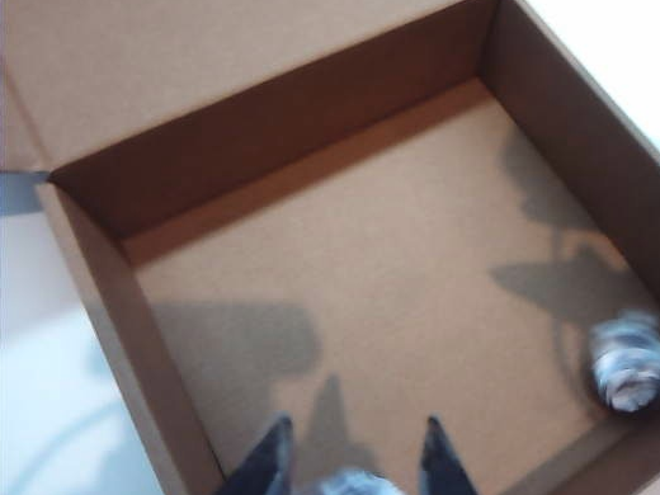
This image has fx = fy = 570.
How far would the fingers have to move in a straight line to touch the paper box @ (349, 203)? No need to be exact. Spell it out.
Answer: seven inches
